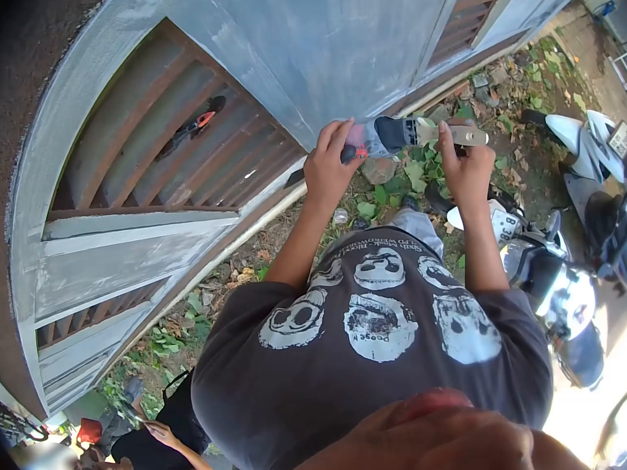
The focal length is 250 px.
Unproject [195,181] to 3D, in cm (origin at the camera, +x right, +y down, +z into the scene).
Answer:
(-29.7, -13.2, 56.7)

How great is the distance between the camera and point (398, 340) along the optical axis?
23.5 cm

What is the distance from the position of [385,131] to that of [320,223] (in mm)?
206

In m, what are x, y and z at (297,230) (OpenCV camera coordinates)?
(-0.029, -0.008, 0.459)

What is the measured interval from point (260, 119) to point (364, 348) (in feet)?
1.67

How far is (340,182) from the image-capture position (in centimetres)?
41.8

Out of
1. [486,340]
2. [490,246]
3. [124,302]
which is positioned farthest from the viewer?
[124,302]

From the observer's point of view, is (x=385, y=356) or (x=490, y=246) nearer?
(x=385, y=356)

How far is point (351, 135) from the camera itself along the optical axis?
40.0cm

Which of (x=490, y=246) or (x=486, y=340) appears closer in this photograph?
(x=486, y=340)

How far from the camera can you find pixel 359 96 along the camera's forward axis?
0.66 m

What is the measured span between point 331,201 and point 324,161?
2.76 inches

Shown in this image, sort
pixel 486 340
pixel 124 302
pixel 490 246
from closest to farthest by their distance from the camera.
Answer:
pixel 486 340 < pixel 490 246 < pixel 124 302

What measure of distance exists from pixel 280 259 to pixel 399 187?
1.15m

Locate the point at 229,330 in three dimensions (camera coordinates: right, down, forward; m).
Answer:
(-0.109, 0.123, 0.295)

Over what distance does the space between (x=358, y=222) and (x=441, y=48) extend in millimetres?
1084

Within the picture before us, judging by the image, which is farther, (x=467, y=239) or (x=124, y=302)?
(x=124, y=302)

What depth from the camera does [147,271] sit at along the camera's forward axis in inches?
28.26

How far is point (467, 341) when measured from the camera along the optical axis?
8.39 inches

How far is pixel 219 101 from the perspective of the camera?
420 millimetres

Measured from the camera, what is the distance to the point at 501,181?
4.304ft

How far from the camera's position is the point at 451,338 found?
0.22 m

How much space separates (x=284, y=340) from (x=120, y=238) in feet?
1.36
